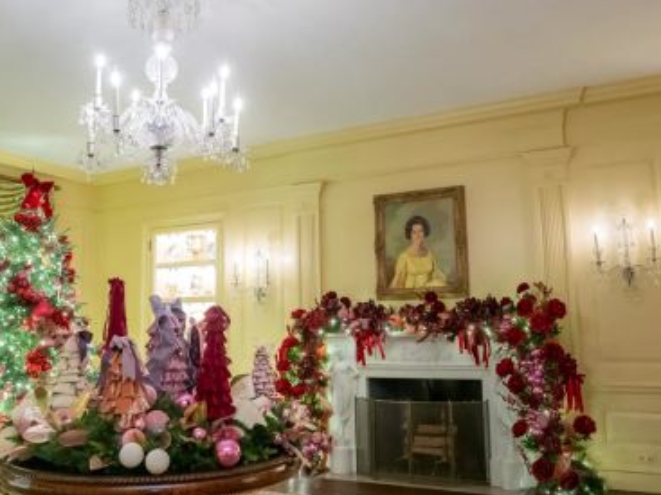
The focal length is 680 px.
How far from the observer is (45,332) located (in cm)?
551

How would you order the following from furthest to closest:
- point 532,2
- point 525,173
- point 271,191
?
point 271,191
point 525,173
point 532,2

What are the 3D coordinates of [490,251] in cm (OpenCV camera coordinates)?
(129, 3, 555)

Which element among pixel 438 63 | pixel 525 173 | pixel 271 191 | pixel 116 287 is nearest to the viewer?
pixel 116 287

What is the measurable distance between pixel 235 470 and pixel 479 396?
327 centimetres

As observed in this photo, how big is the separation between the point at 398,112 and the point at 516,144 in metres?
0.98

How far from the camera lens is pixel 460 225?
5618 mm

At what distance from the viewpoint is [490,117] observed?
557 centimetres

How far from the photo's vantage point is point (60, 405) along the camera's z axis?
8.35 ft

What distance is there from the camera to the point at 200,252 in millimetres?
6969

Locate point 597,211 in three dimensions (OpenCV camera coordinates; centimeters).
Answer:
(201, -28, 523)

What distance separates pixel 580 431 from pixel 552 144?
7.06ft

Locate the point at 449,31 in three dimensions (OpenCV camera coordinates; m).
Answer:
(0.72, -1.32, 4.14)

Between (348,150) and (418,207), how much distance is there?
893mm

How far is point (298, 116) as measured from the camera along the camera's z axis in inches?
223

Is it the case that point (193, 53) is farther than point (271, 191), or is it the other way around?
point (271, 191)

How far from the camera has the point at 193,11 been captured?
138 inches

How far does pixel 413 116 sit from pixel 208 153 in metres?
2.54

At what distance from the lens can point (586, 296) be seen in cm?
517

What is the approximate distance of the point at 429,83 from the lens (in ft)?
16.4

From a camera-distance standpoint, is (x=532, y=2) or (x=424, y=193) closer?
(x=532, y=2)

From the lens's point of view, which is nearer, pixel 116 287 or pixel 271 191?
pixel 116 287

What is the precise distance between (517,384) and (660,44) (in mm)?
2442
